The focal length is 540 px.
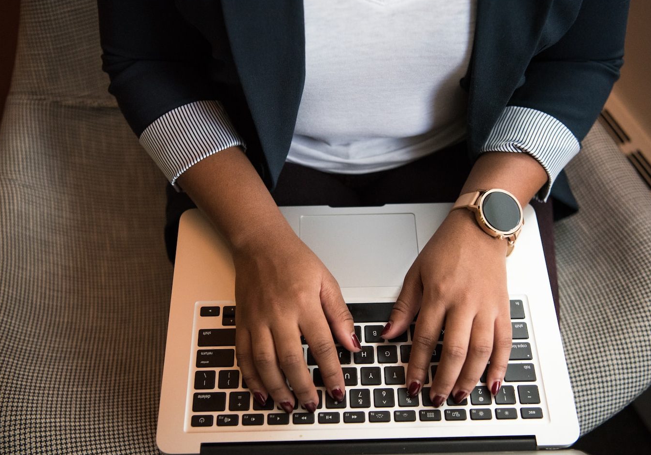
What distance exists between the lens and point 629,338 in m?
0.73

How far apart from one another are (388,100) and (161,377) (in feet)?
1.57

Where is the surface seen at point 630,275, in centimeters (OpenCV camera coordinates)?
(44, 7, 77)

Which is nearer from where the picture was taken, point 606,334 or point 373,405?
point 373,405

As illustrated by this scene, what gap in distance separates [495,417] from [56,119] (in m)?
0.84

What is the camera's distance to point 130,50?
0.65 metres

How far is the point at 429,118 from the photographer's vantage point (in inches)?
27.8

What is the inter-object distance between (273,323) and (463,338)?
0.66 feet

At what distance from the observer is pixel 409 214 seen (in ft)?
2.32

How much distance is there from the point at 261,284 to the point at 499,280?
27cm

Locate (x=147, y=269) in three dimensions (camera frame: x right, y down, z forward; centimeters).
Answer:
(-28, 7, 86)

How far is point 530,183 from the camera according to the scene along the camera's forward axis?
673 mm

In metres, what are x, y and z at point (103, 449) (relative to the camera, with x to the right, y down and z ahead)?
(-0.27, 0.27, 0.66)

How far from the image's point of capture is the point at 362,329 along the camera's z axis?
0.62 m

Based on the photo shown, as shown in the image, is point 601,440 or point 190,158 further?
point 601,440

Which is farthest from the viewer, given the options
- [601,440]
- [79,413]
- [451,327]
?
[601,440]

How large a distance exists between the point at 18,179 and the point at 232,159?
41cm

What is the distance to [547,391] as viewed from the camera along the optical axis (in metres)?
0.58

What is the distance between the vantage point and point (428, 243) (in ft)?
2.07

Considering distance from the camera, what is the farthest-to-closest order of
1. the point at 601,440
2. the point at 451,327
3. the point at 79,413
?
1. the point at 601,440
2. the point at 79,413
3. the point at 451,327

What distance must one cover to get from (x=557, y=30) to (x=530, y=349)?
14.2 inches

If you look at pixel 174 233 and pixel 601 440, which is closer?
pixel 174 233

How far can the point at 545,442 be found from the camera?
1.84ft
